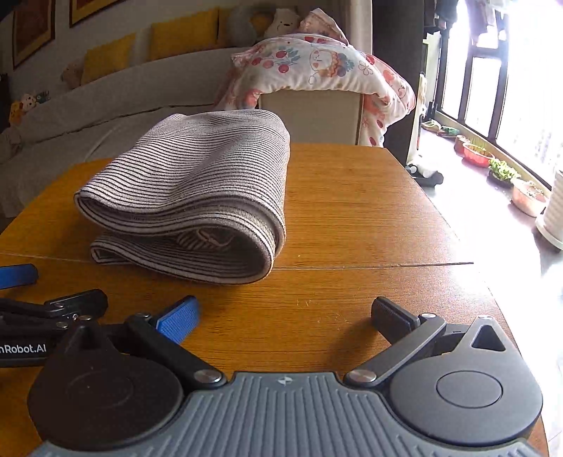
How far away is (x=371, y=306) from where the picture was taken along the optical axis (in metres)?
0.16

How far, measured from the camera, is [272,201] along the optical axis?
157 millimetres

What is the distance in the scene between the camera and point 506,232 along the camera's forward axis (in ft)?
3.67

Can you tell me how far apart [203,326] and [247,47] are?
4.027 ft

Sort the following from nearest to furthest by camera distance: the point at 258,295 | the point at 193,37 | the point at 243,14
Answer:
the point at 258,295
the point at 243,14
the point at 193,37

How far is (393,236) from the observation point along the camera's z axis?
21.3 centimetres

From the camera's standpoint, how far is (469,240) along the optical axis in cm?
107.3

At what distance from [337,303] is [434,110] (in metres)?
3.91

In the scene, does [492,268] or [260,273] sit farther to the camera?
[492,268]

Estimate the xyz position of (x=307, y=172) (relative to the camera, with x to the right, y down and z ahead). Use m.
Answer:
(0.027, -0.078, 0.306)

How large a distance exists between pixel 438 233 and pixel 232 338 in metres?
0.20

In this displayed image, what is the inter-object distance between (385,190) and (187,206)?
0.21 m

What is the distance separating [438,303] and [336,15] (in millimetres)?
1056

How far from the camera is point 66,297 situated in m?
0.10

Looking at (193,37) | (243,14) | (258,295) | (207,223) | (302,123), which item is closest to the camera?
(207,223)

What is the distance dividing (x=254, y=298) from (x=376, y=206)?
0.16 m

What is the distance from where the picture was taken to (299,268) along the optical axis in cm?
18.6

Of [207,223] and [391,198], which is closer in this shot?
[207,223]

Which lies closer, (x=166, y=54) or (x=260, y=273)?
(x=260, y=273)

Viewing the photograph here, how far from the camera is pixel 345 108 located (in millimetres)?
536

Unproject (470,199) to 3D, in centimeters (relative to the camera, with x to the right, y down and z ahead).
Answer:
(121.7, -25.0, 138.8)

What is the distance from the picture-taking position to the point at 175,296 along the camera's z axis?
16.4 centimetres

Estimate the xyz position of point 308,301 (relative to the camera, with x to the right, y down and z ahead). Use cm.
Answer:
(1.5, 4.0, 16.3)
